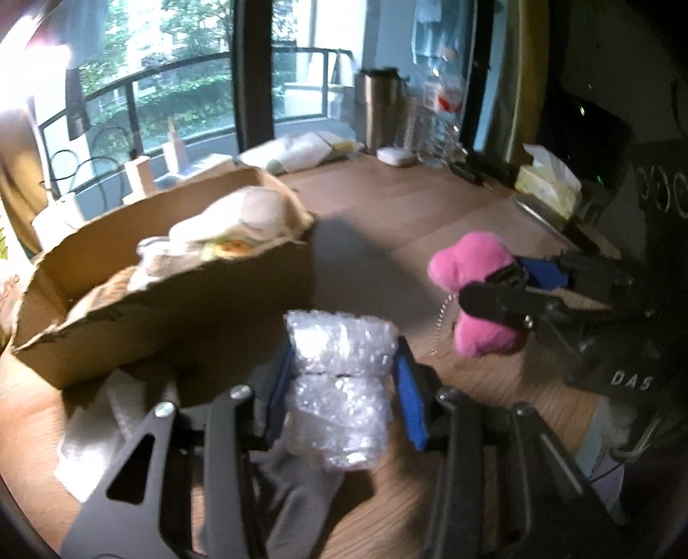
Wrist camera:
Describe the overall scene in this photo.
Two black grippers are working over a wooden table beside a large window, one holding something wrapped and the other a plush item. An open box with things inside sits on the left, and bottles, a tumbler and tissues stand towards the back. Greenery and a balcony railing can be seen outside.
What's the camera depth reading for point (563,284)? A rough figure will do.
Around 118 mm
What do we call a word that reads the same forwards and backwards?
A word that reads the same in both directions is called a palindrome.
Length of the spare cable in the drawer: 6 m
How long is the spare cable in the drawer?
The spare cable in the drawer is 6 m long.
Between point (266,208) and point (426,356), what's the distance? A rough figure will do.
Around 147 mm
Give me the range from the camera to the cardboard box seen at (172,297). A rough figure will do.
Around 125 mm
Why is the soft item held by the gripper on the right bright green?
It isn't green; the soft item in the right-hand gripper is pink.
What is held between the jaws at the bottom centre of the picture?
It is a bundle of clear bubble wrap.
